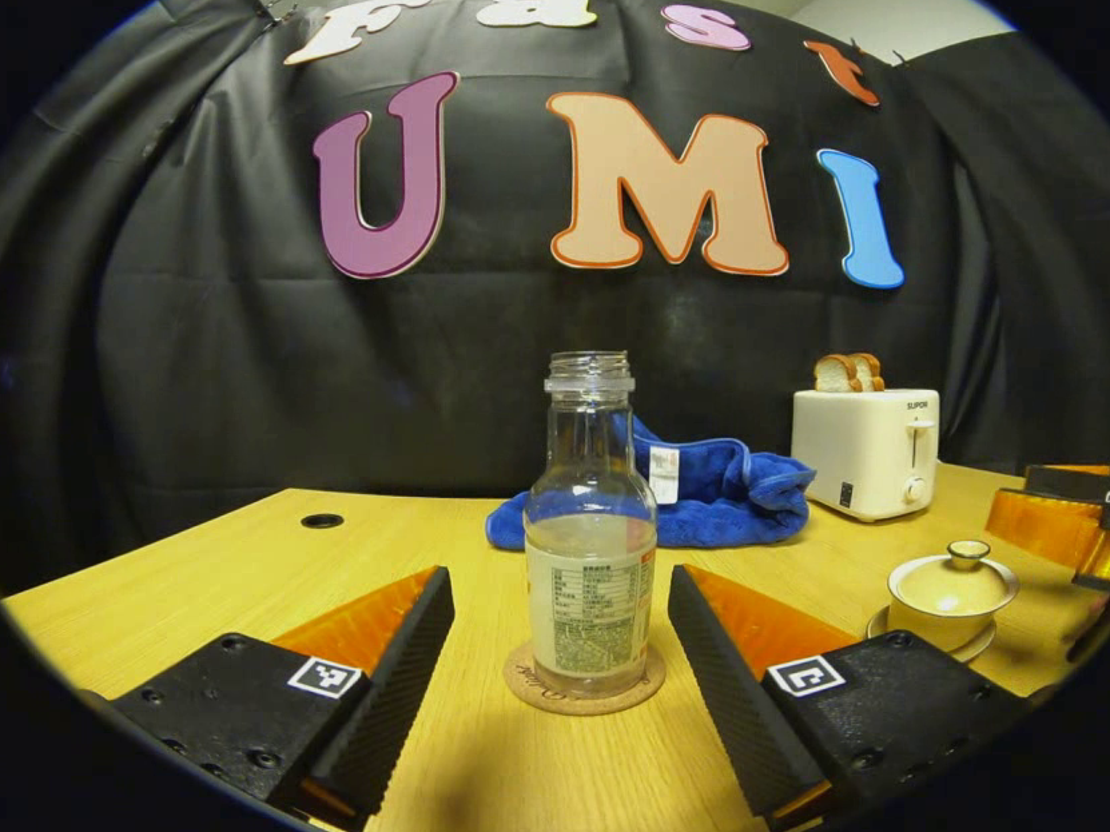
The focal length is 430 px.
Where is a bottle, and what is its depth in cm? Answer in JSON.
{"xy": [589, 518], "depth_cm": 15.9}
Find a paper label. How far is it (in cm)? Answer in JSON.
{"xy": [665, 458], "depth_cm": 38.8}
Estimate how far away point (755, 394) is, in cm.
54.8
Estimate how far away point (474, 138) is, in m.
0.491
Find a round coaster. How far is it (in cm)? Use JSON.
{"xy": [524, 683], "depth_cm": 18.3}
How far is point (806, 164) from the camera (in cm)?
52.2
